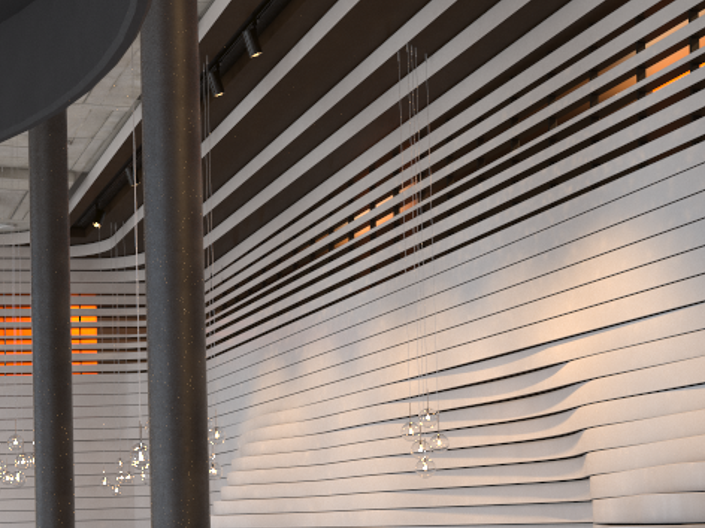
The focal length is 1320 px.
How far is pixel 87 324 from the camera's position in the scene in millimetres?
20578

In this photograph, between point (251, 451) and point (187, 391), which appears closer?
point (187, 391)

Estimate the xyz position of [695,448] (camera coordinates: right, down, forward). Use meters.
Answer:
(2.11, 1.15, 8.39)

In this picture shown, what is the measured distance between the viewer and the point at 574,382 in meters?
10.4

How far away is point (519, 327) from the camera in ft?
36.6

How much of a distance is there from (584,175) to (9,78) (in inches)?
300

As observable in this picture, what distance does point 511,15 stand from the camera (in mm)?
10879

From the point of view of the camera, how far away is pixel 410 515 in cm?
1313

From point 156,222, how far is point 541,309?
3779mm

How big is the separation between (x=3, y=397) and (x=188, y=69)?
12.8m

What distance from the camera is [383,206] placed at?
1394 cm

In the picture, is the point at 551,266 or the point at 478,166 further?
the point at 478,166

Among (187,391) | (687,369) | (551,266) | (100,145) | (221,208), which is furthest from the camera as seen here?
(221,208)

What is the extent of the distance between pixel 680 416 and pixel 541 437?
2.48 meters

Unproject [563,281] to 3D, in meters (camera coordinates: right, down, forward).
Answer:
(1.62, 0.15, 10.54)

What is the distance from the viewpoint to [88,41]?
284 centimetres

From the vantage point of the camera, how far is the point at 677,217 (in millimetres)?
9311

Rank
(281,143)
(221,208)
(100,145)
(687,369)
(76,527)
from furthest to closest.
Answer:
(76,527) > (221,208) > (100,145) > (281,143) > (687,369)

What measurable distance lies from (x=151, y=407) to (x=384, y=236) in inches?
232

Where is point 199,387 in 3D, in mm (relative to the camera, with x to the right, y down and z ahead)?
(-943, 755, 8122)

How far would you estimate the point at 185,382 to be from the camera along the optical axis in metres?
8.07

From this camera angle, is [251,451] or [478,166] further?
[251,451]

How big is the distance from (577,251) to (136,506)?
11.6 meters
